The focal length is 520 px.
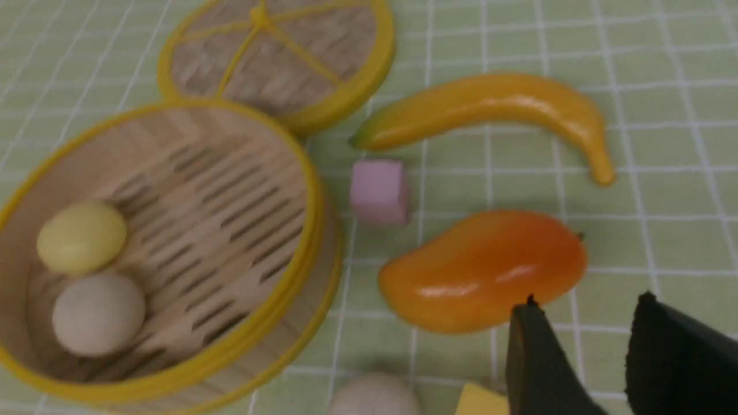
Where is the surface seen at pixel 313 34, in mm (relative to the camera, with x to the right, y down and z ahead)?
(-57, -156, 449)

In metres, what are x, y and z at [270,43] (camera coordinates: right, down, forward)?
(-0.093, -0.147, 0.445)

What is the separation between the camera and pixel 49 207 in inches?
14.53

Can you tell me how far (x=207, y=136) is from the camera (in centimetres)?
40.2

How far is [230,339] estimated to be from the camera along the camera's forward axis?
0.890 feet

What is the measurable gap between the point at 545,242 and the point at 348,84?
216 mm

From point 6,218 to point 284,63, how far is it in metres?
0.229

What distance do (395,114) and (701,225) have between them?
21.1 cm

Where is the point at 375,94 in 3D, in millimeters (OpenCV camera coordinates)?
(-4, -102, 434)

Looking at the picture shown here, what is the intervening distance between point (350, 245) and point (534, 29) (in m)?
0.245

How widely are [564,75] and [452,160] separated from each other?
11.5 centimetres

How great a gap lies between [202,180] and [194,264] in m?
0.069

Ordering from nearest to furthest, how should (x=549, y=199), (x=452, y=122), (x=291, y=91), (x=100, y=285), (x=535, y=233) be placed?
(x=535, y=233) < (x=100, y=285) < (x=549, y=199) < (x=452, y=122) < (x=291, y=91)

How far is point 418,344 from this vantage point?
316mm

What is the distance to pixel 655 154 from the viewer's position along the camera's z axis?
13.97 inches

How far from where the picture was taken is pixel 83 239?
1.102 ft

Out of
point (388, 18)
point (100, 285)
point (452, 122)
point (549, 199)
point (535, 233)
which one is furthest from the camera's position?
point (388, 18)

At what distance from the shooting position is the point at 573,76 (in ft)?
1.327

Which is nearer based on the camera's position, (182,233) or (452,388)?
(452,388)

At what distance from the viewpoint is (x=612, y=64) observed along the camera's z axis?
40.3cm

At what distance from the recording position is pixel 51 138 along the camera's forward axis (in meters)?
0.476

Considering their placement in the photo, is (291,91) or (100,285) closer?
(100,285)
